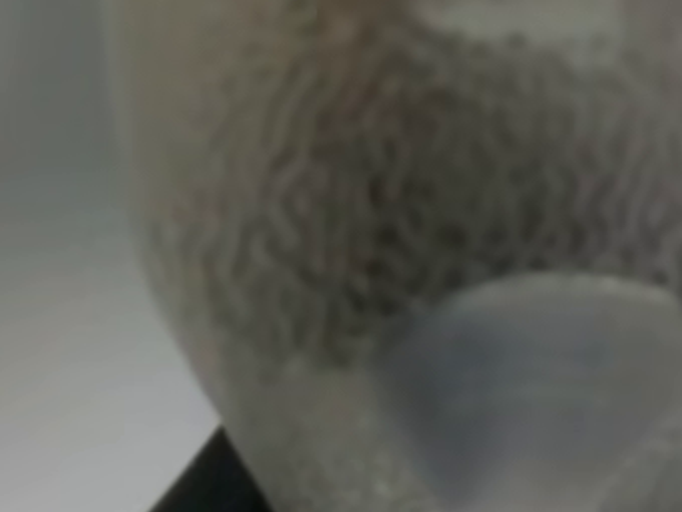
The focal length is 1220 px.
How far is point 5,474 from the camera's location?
232mm

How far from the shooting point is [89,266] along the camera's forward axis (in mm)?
245

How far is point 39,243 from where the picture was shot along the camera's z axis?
238 millimetres

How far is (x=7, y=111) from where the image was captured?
9.23 inches

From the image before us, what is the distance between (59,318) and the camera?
0.24m

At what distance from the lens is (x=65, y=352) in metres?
0.24

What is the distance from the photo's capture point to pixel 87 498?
0.24m
